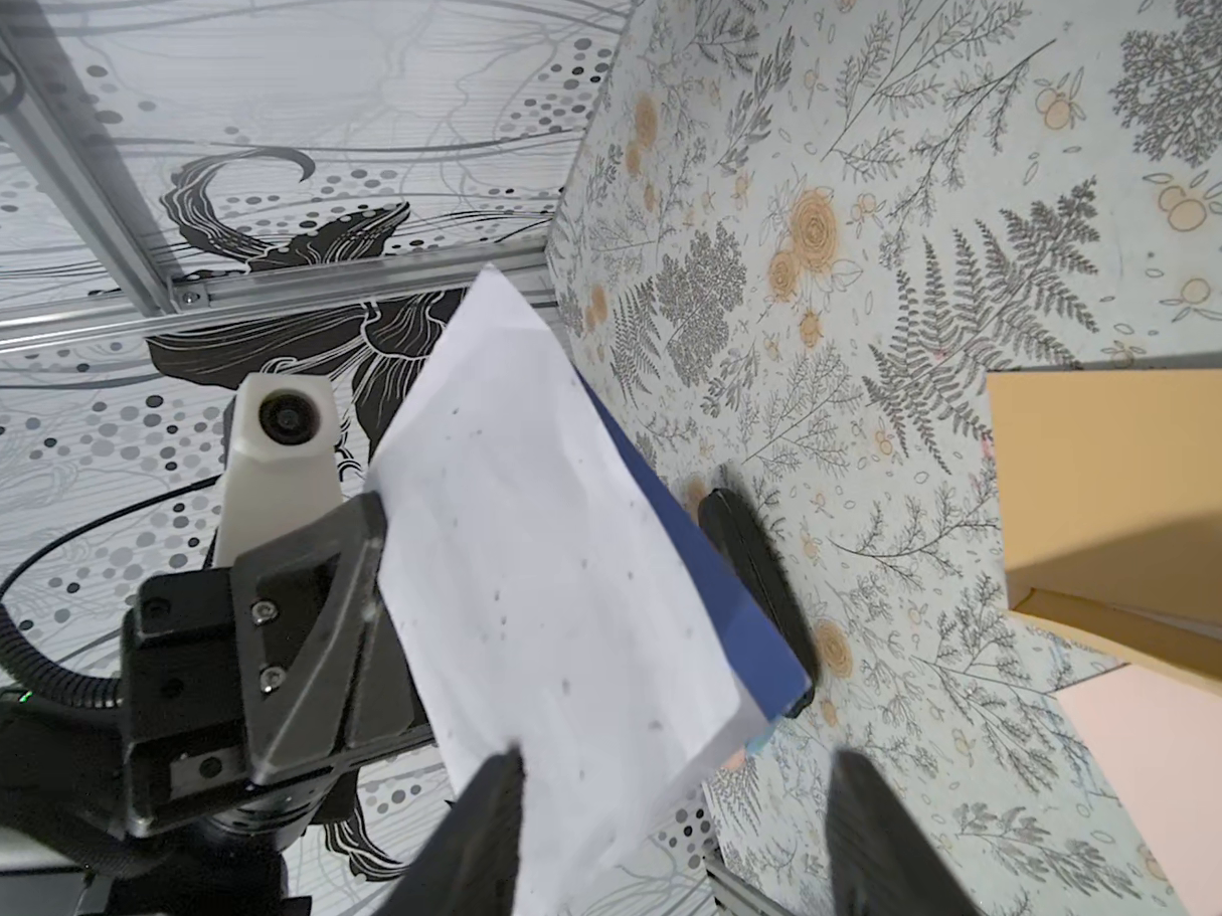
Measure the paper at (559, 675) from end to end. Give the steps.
True size ~ 12.1 cm
Edge pixels: (412, 386), (641, 837)
Size in the image = sqrt((641 - 412)**2 + (837 - 386)**2) = 506 px
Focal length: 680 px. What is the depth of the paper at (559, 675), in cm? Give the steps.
Depth = focal length * true size / size in the image = 680 * 12.1 / 506 = 16.3 cm
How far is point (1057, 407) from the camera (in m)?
0.28
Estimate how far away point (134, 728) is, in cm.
19.7
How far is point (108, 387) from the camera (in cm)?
70.5
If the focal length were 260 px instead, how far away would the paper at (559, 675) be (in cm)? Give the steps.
Depth = focal length * true size / size in the image = 260 * 12.1 / 506 = 6.2 cm
